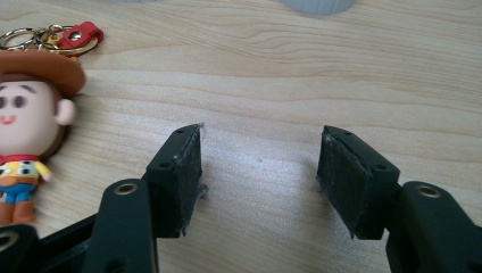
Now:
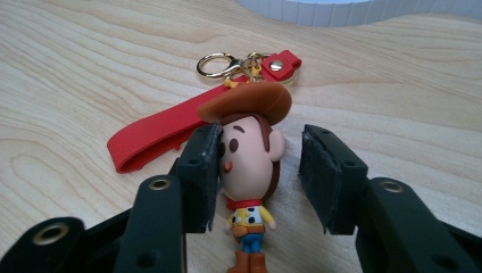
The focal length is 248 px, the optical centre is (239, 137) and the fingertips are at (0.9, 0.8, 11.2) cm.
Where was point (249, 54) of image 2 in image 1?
[49, 26]
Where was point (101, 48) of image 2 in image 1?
out of view
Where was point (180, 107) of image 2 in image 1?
out of view
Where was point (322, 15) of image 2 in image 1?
out of view
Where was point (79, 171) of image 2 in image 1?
out of view
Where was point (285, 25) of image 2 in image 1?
[102, 2]
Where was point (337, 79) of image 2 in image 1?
[136, 45]
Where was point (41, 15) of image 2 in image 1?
out of view
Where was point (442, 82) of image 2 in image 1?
[221, 41]
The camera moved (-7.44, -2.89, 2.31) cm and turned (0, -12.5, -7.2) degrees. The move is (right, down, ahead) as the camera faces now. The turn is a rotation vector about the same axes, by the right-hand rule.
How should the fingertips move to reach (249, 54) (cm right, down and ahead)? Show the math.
In image 1: (49, 26)
Lens distortion: small
Without the rotation = (49, 26) rotated by (0, 12.5, 7.2) degrees = (136, 22)
Disparity in x = 136 − 249 = -113 px
Pixels from centre = 136 − 239 = -103 px
Depth = (focal length × move right − pixels from centre × move ahead) ÷ disparity = (248 × (-7.44) − (-103) × 2.31) ÷ (-113) = (-1845.12 − (-237.93)) ÷ (-113) = -1607.19 ÷ (-113) = 14.2 cm
Right of the camera = (x − centre x) × depth ÷ focal length = (249 − 239) × 14.2 ÷ 248 = 0.6 cm
Down from the camera = (y − centre y) × depth ÷ focal length = (54 − 137) × 14.2 ÷ 248 = -4.8 cm
Offset = (right, down, depth) − fingertips = (0.6, -4.8, 14.2) − (0.9, 0.8, 11.2) = (-0.3, -5.6, 3.0) cm
Between the fingers? no
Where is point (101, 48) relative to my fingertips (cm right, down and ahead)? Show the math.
In image 1: out of view, so can't triangulate
Depth ≈ 17.5 cm
Right of the camera ≈ -9.9 cm
Down from the camera ≈ -6.3 cm
Offset = (right, down, depth) − fingertips = (-9.9, -6.3, 17.5) − (0.9, 0.8, 11.2) = (-10.8, -7.1, 6.3) cm
Between the fingers? no
